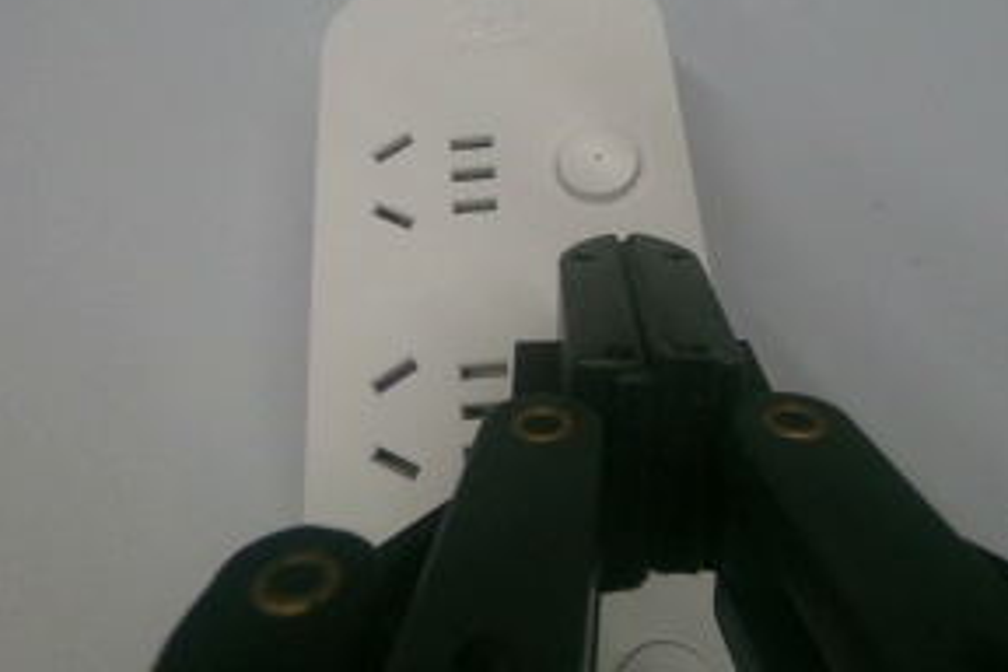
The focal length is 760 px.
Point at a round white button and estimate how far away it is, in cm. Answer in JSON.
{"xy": [596, 159], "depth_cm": 13.3}
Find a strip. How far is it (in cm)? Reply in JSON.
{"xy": [502, 148], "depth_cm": 13.5}
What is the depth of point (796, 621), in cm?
6.0
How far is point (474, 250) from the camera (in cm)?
12.8
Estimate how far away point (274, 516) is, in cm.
14.2
